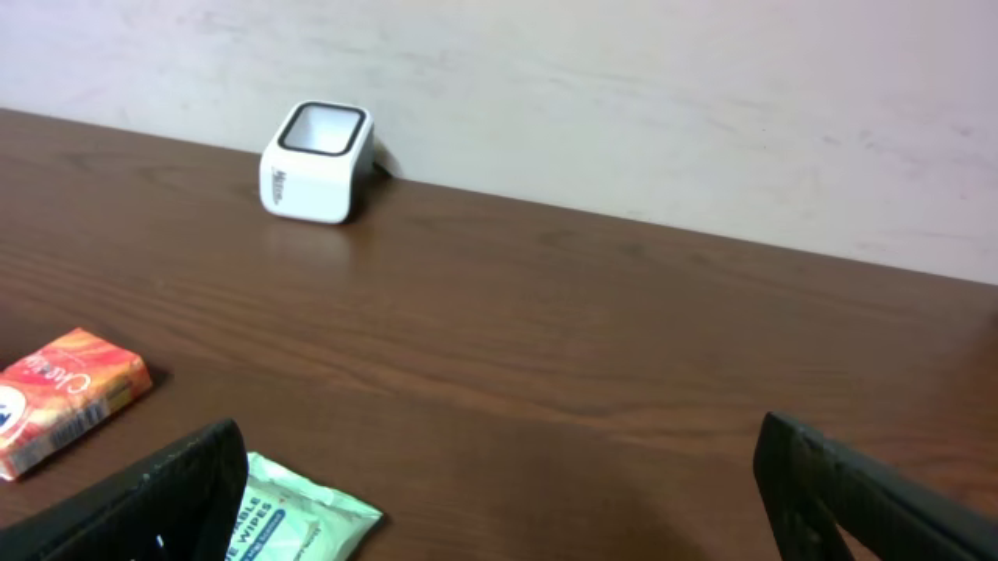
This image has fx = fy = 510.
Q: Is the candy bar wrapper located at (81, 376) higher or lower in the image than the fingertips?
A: Higher.
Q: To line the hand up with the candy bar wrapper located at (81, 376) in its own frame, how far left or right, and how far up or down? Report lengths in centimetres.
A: Left by 21.6 centimetres / down by 8.4 centimetres.
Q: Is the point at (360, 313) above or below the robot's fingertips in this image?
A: Above.
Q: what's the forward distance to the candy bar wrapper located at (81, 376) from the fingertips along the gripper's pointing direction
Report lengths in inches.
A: 5.6 inches.
